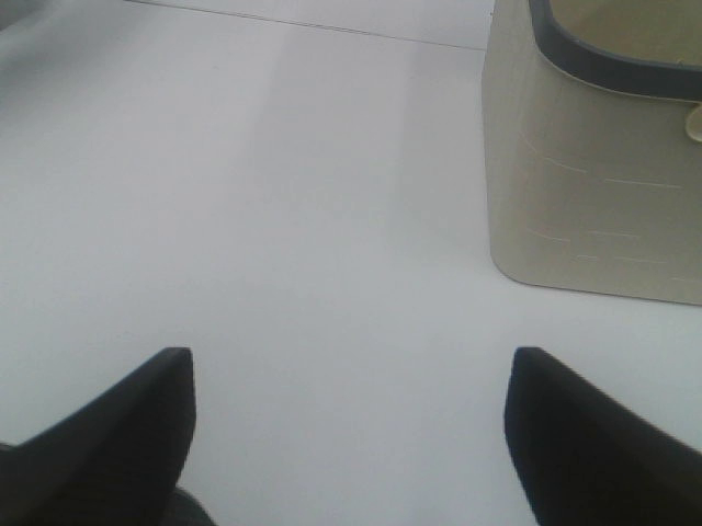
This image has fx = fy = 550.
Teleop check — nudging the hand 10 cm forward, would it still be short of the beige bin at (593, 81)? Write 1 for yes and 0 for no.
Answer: 1
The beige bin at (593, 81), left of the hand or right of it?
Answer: right
